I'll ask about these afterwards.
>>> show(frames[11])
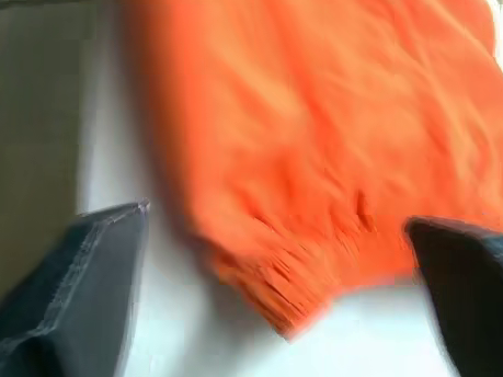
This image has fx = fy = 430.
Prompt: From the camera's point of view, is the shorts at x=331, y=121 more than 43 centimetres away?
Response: no

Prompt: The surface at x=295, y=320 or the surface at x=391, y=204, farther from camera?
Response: the surface at x=391, y=204

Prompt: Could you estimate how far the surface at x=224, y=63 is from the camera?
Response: around 16.6 centimetres

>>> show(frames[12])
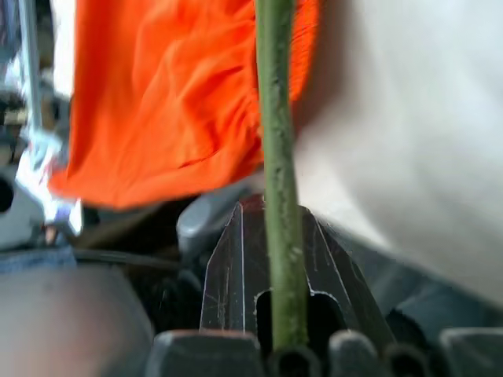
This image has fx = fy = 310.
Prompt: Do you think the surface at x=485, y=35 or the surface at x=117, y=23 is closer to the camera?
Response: the surface at x=485, y=35

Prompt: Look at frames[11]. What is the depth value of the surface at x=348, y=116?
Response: around 21.2 centimetres

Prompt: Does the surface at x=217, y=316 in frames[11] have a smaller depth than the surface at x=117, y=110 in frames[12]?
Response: yes

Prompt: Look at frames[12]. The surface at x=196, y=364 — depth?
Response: around 4.5 centimetres

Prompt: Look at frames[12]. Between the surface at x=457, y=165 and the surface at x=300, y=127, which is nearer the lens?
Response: the surface at x=457, y=165

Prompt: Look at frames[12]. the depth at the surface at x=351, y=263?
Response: around 6.7 centimetres

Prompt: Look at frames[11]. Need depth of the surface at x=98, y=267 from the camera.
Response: around 7.0 centimetres

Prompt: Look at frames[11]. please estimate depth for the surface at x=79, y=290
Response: around 6.3 centimetres

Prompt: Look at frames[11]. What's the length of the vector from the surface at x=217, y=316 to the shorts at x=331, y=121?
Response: around 10.3 centimetres

